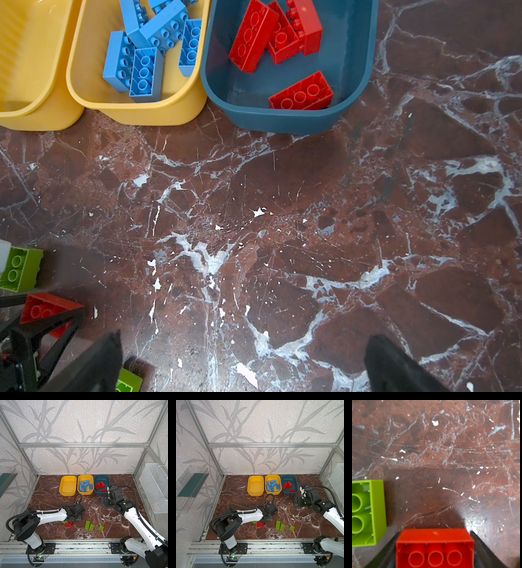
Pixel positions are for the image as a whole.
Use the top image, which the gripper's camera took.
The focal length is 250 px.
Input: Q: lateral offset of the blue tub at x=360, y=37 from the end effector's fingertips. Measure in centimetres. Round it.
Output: Laterally, the blue tub at x=360, y=37 lies away from the gripper tips by 13 centimetres right.
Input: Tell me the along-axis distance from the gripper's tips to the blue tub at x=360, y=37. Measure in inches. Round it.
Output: Along the tool axis, the blue tub at x=360, y=37 sits beyond the tool tip by 10 inches.
